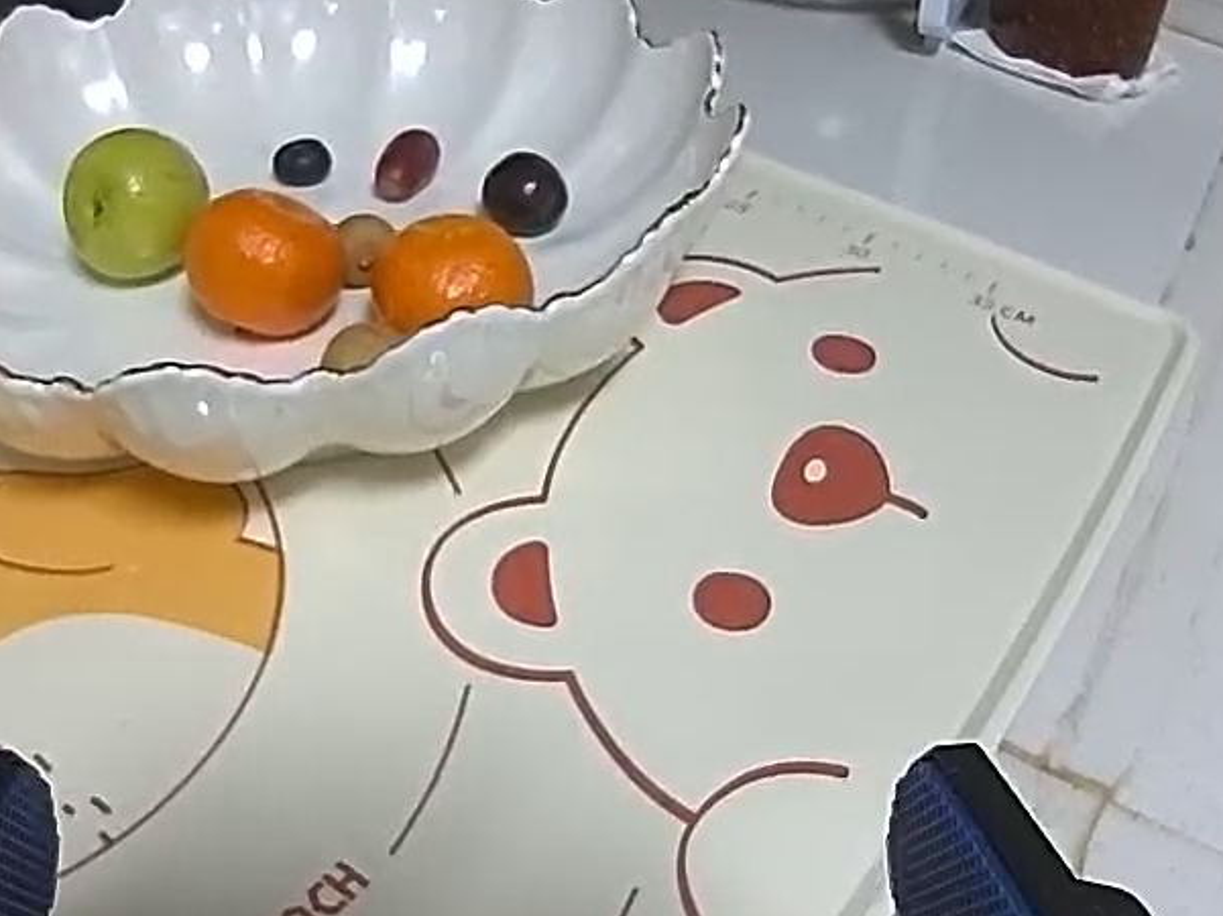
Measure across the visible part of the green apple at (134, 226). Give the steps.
Physical size ≈ 5.0 cm
Endpoints: (134, 129), (134, 285)
Size in pixels = 285 - 129 = 156 px
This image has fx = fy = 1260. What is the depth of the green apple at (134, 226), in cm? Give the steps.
Depth = focal length * physical size / size in pixels = 1260 * 5.0 / 156 = 40.4 cm
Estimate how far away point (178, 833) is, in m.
0.253
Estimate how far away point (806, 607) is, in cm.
29.9
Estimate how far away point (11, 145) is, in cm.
43.5
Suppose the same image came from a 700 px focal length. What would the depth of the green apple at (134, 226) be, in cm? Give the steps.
Depth = focal length * physical size / size in pixels = 700 * 5.0 / 156 = 22.4 cm
